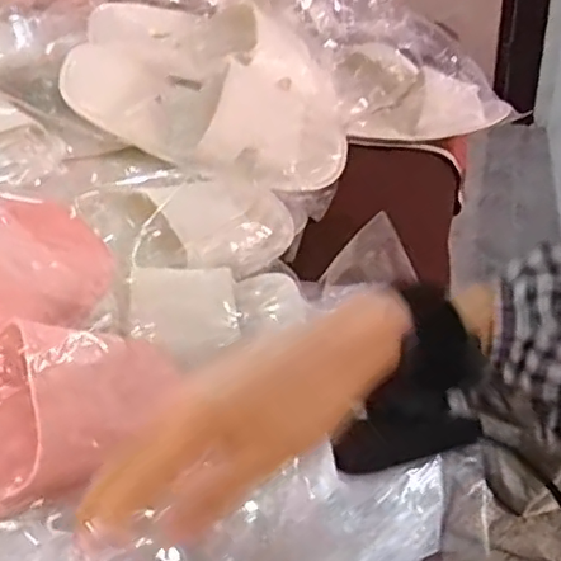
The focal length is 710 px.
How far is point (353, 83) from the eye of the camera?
862 millimetres

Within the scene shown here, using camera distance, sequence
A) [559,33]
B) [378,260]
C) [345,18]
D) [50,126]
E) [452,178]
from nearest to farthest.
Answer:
[378,260] < [50,126] < [452,178] < [345,18] < [559,33]

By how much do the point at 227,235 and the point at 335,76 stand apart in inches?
13.20

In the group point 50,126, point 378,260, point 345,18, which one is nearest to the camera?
point 378,260

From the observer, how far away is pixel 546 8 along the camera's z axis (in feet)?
8.17

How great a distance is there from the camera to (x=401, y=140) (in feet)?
2.76

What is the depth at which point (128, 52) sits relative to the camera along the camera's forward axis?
72.2 cm

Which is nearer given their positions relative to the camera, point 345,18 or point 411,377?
point 411,377

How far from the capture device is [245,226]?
604mm

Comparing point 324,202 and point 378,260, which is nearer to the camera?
point 378,260

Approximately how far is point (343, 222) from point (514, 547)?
1.942ft

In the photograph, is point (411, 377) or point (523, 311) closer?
point (523, 311)

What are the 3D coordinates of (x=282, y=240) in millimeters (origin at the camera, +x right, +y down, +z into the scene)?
(2, -35, 634)

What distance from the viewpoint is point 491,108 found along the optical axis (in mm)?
874

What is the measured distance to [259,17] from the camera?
0.76 metres

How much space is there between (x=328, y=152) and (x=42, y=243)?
323mm

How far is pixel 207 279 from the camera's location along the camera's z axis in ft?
1.78

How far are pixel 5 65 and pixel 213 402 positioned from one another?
474mm

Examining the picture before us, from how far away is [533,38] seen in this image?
8.483 ft

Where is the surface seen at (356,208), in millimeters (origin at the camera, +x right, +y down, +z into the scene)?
(74, -70, 706)

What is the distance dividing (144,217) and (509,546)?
2.414ft

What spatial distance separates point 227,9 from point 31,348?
47.2 cm

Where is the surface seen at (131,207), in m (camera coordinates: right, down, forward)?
(-0.124, -0.060, 0.601)
